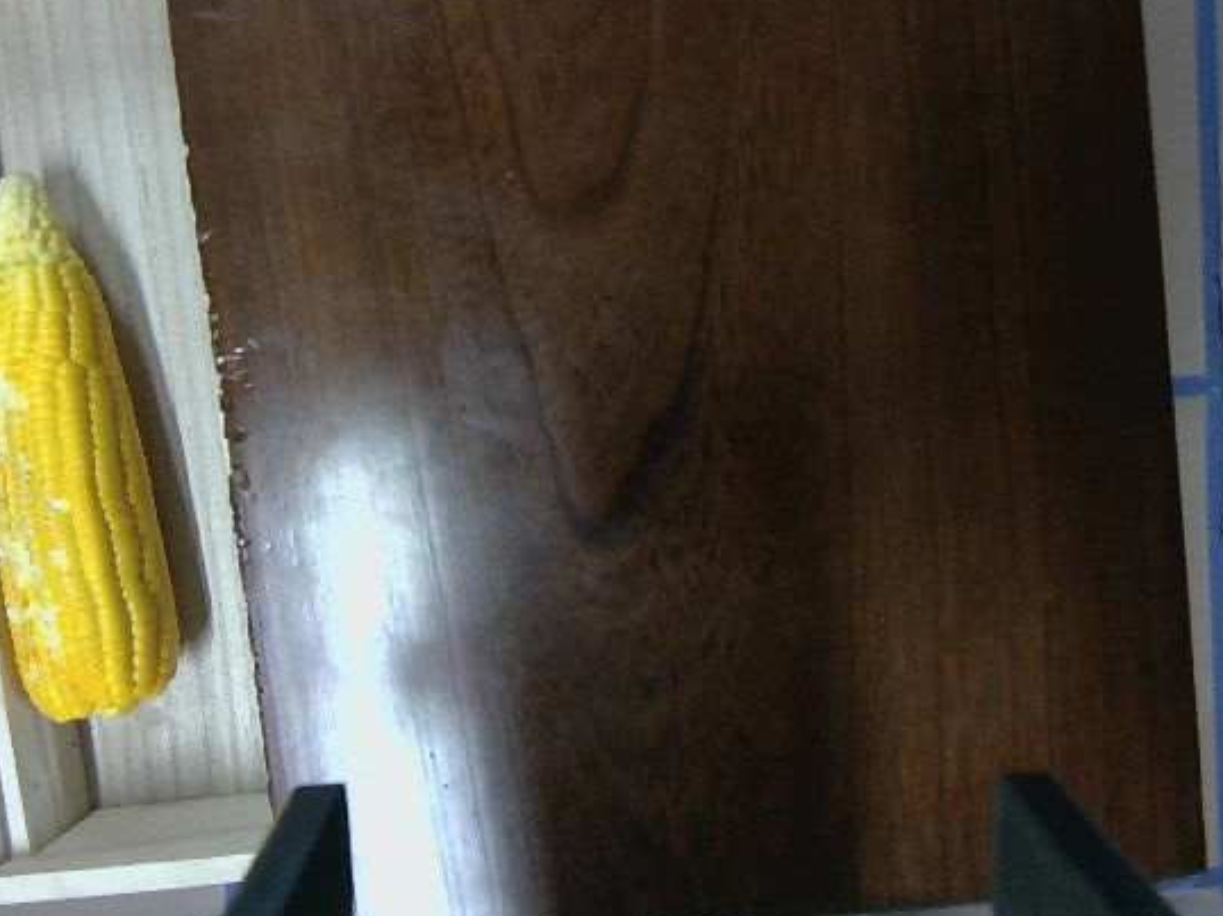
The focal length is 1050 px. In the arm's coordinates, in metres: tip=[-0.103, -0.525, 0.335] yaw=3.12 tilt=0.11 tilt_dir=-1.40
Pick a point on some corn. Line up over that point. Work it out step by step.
Corn: pixel (67, 487)
Where the gripper would land: (639, 623)
Gap right in the image ≈ -0.208 m
Gap up in the image ≈ 0.036 m
Image right, in the arm's axes = (cos(yaw), sin(yaw)) = (cos(3.12), sin(3.12)) = (-1.000, 0.022)
Image up, in the arm's axes = (-sin(yaw), cos(yaw)) = (-0.022, -1.000)
Move = gap right · image right + gap up · image up = -0.208 · (-1.000, 0.022) + 0.036 · (-0.022, -1.000) = (0.207, -0.041) m
Target = tip + move = (-0.103, -0.525) + (0.207, -0.041) = (0.104, -0.566) m
Distance to move = √(0.207² + (-0.041)²) = 0.211 m
Already lined up (within 0.02 m)? 0.211 ≥ 0.02, so no
